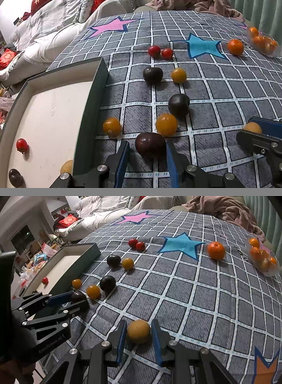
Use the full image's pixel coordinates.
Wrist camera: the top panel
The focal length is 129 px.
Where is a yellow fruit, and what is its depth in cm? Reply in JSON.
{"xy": [67, 166], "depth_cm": 9.6}
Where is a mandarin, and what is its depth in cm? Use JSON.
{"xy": [235, 47], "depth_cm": 19.4}
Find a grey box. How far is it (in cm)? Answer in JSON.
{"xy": [96, 98], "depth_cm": 15.2}
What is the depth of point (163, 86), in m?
0.173
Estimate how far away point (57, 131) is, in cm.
14.2
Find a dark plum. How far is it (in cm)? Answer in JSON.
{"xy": [150, 144], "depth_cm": 10.7}
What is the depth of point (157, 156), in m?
0.113
